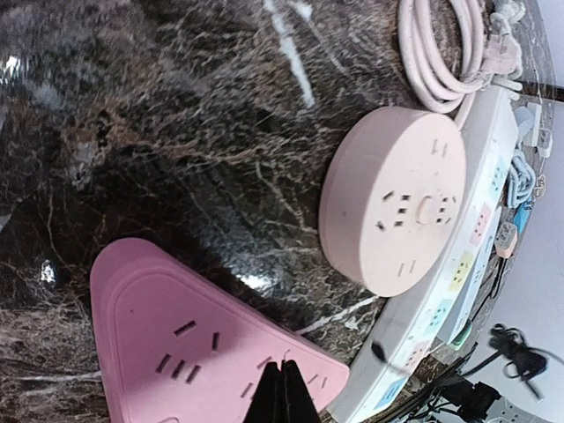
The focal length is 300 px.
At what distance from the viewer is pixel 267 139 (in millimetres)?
115

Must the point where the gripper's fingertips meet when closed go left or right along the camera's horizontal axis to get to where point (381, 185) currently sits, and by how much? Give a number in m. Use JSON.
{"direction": "right", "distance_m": 0.040}

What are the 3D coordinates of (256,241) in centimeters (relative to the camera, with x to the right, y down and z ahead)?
(-0.8, 1.2, 12.9)

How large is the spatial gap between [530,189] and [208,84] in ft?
1.476

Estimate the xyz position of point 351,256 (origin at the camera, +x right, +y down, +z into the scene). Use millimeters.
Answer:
(34, 19, 128)

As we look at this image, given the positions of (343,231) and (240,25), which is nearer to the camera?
(240,25)

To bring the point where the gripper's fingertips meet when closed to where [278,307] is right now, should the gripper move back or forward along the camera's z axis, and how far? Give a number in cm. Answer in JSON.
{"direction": "forward", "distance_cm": 5.7}

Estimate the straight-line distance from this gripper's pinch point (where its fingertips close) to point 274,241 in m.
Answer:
0.059

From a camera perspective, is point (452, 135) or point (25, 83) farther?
point (452, 135)

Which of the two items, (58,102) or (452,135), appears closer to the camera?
(58,102)

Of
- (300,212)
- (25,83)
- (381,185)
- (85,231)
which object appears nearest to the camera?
(25,83)

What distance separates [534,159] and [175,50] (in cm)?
61.4

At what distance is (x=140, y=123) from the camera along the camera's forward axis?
0.088 metres

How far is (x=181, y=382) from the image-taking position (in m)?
0.086

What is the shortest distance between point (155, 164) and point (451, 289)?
23.0 cm

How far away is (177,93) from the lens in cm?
9.1

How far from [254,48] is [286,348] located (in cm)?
11.7

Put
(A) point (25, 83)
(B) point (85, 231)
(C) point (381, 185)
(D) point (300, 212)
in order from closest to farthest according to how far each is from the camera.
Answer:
(A) point (25, 83)
(B) point (85, 231)
(C) point (381, 185)
(D) point (300, 212)

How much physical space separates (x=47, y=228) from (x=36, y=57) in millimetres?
55

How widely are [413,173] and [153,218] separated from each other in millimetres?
110

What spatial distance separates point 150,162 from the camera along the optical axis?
9.4 cm

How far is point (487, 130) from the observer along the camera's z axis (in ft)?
0.566

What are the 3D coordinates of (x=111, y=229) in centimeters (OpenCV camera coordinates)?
(-5.6, 0.6, 9.3)

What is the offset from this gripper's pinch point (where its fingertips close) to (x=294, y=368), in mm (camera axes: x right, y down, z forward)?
(4, -7, -9)

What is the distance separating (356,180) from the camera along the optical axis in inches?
4.75

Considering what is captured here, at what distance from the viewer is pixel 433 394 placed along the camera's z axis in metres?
0.507

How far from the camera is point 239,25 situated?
0.306 feet
